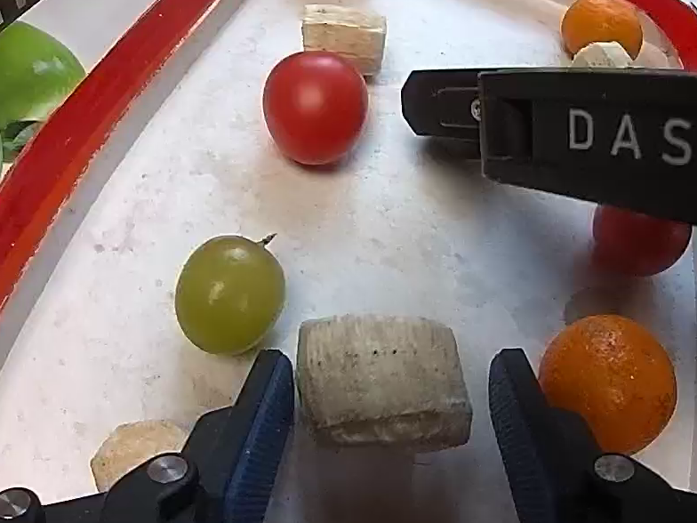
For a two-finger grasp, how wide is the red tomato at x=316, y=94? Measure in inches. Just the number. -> 1.1
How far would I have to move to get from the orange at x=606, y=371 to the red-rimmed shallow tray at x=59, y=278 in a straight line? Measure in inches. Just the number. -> 5.5
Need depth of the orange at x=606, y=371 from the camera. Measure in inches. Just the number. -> 4.4
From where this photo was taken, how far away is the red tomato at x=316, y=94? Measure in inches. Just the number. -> 5.8
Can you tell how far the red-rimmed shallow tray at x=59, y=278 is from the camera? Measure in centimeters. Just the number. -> 13.0
